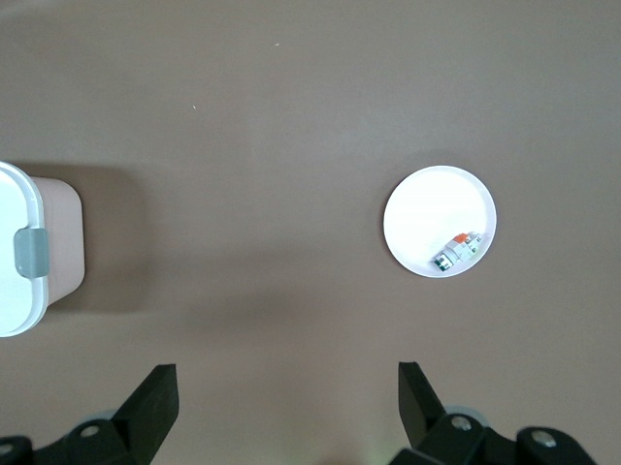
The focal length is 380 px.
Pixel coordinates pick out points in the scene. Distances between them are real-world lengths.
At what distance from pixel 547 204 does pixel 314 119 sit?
1.356 ft

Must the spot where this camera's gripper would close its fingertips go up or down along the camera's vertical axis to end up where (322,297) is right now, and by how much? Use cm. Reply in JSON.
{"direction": "down", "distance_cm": 5.1}

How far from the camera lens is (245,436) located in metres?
0.686

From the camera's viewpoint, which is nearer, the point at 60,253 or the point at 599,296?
the point at 60,253

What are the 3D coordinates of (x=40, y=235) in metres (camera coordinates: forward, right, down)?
(0.491, -0.360, 0.002)

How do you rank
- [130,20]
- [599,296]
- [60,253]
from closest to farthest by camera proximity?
1. [60,253]
2. [130,20]
3. [599,296]

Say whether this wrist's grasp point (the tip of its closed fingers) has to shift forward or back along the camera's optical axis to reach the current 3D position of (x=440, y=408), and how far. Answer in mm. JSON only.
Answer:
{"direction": "back", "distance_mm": 50}

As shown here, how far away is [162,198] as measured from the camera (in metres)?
0.633

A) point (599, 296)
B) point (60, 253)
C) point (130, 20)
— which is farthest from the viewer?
point (599, 296)

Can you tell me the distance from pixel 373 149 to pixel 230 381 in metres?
0.477

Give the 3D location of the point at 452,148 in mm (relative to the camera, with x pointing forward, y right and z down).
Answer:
(614, 229, -140)

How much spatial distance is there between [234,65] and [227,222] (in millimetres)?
256

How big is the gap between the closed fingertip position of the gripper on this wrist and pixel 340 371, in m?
0.539

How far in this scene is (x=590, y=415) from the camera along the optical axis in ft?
2.196

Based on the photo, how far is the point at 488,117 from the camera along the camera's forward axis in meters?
0.607

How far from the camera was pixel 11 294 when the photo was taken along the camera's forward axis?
496 mm

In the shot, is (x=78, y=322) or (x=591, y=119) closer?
(x=591, y=119)

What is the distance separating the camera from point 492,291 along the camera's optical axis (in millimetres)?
643

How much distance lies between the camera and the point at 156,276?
2.134ft

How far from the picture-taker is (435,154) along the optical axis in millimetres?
616

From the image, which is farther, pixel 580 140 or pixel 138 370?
pixel 138 370

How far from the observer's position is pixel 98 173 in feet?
2.066

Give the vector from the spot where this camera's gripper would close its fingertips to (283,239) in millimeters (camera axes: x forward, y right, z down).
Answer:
(475, -38, -50)

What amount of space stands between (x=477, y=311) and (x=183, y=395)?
54.5 cm

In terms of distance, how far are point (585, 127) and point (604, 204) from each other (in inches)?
5.24

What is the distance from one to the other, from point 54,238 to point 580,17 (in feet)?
2.843

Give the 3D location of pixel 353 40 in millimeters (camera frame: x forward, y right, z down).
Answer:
(595, 65, -310)
